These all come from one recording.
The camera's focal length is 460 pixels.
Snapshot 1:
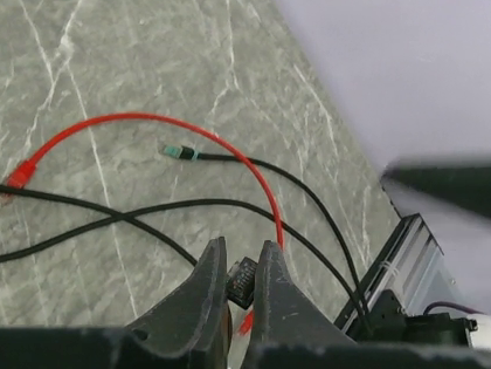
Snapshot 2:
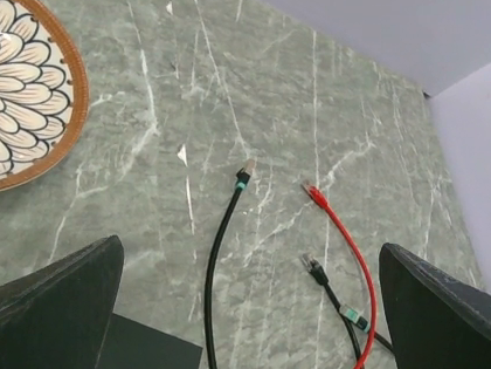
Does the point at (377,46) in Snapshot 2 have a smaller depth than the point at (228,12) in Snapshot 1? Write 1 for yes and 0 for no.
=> 0
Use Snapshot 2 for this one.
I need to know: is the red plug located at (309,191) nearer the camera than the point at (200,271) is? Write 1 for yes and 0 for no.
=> 0
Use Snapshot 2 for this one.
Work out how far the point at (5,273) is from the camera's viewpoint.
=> 33.1 centimetres.
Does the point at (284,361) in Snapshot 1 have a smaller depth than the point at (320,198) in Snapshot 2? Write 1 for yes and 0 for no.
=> 1
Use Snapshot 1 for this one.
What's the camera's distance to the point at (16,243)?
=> 37.4 centimetres.
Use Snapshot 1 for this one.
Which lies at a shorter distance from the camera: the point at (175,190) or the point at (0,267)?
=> The point at (0,267).
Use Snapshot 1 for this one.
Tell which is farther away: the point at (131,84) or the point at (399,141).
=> The point at (399,141).
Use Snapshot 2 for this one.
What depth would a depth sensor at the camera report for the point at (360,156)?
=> 68.8 centimetres.
